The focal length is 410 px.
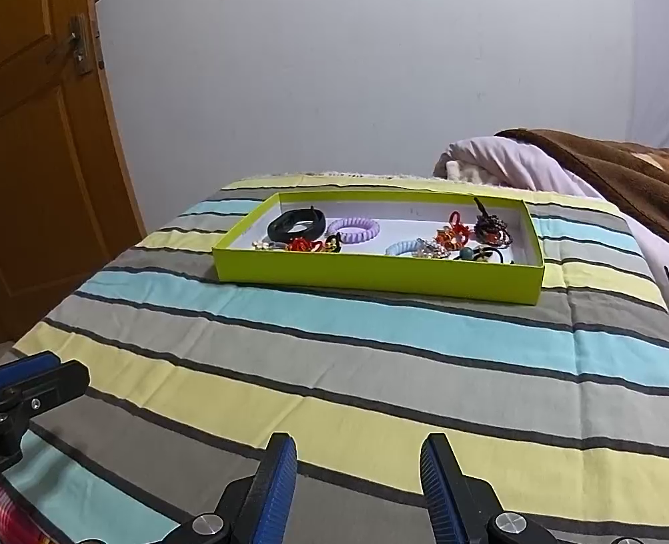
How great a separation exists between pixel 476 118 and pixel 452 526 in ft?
5.140

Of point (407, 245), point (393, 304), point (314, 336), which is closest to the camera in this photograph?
point (314, 336)

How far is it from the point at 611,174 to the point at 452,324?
0.559m

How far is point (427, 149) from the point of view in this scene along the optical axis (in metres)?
1.456

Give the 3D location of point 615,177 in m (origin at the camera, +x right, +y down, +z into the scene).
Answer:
(0.487, -0.191, 0.593)

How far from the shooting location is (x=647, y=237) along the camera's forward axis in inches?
17.30

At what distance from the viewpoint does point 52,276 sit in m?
1.157

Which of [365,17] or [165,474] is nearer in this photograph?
[165,474]

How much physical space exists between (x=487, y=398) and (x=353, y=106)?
1309 millimetres

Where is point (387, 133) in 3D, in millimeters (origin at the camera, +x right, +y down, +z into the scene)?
(183, -502, 1409)

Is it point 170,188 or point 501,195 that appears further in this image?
point 170,188

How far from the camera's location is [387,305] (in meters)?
0.308

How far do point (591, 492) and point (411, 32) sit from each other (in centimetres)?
144.5

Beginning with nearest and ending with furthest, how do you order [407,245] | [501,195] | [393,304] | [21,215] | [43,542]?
[43,542] < [393,304] < [407,245] < [501,195] < [21,215]

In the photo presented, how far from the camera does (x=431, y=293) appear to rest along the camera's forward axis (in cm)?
31.1

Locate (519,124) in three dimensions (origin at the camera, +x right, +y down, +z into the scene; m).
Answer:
(0.708, -0.608, 1.432)

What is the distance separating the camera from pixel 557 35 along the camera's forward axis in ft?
4.101

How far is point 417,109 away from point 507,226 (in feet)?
3.761

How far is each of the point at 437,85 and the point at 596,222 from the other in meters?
1.118

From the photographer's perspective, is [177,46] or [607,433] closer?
[607,433]

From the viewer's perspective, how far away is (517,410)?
20.7 cm

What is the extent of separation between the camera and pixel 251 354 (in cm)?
27.7

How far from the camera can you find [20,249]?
1093mm
